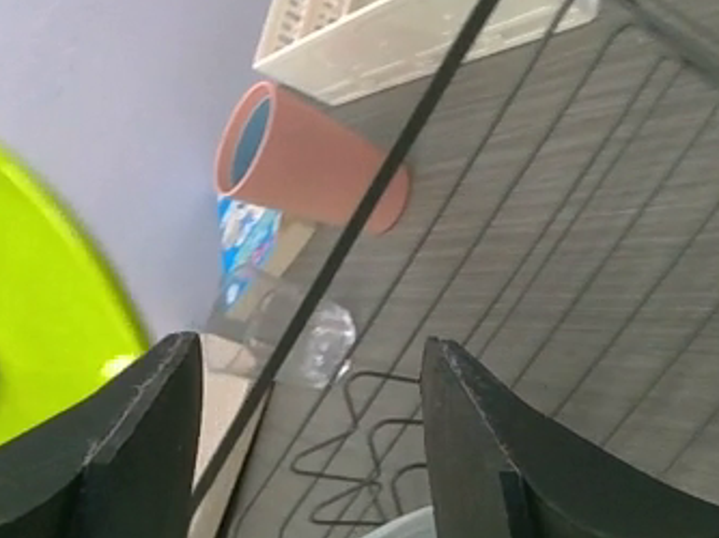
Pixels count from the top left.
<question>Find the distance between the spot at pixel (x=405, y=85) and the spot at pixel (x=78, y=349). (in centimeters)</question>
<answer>47.5cm.</answer>
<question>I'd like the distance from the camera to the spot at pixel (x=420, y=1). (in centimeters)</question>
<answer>54.4cm.</answer>
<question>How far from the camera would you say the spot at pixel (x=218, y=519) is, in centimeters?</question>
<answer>69.7cm.</answer>
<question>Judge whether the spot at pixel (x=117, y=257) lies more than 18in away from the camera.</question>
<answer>Yes.</answer>
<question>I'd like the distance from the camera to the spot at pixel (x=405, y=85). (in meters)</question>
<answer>0.682m.</answer>
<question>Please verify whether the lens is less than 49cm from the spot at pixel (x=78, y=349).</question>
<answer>Yes.</answer>
